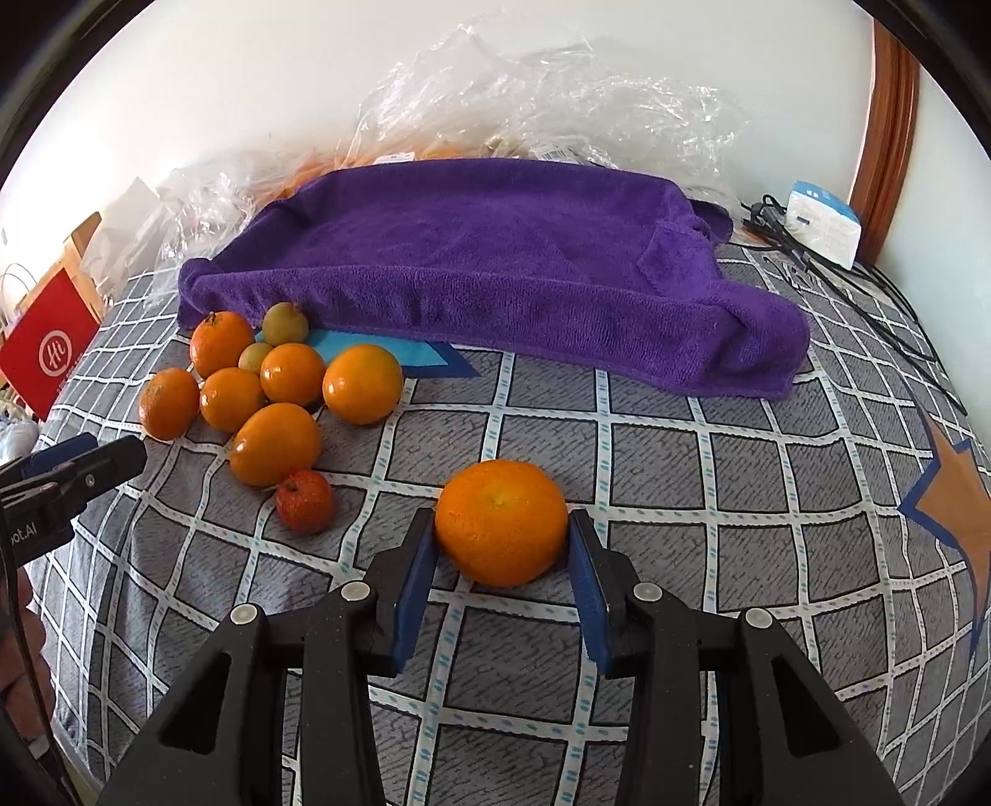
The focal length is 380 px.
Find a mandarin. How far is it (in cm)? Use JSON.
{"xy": [500, 521], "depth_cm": 10.0}
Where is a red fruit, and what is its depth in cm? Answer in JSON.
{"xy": [304, 499], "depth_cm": 11.8}
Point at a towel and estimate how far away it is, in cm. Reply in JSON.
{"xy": [583, 264], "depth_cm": 21.6}
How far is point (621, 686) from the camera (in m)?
0.091
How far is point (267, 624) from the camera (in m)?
0.063
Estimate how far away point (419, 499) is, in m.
0.134
